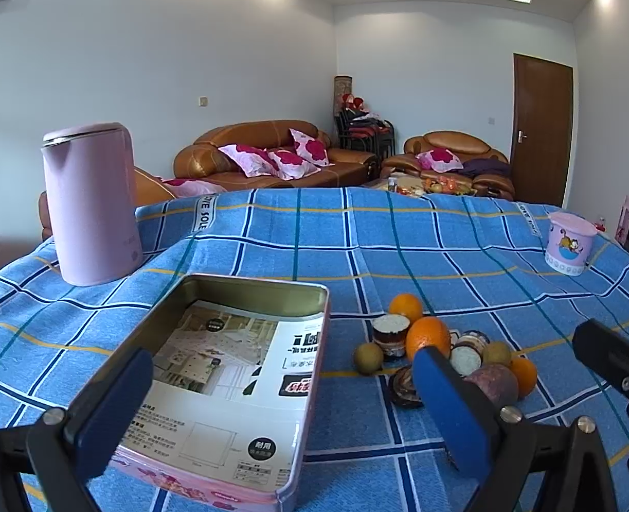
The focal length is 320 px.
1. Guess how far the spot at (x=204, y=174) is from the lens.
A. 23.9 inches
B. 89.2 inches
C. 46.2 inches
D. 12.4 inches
B
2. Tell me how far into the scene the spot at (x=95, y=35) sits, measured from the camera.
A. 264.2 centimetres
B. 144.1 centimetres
B
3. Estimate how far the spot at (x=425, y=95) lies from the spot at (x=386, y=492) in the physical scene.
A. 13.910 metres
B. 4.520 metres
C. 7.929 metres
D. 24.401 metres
B
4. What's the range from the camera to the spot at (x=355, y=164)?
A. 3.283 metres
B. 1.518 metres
A
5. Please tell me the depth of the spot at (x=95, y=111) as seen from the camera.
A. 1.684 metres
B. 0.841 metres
A
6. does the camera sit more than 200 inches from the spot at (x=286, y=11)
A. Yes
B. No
B
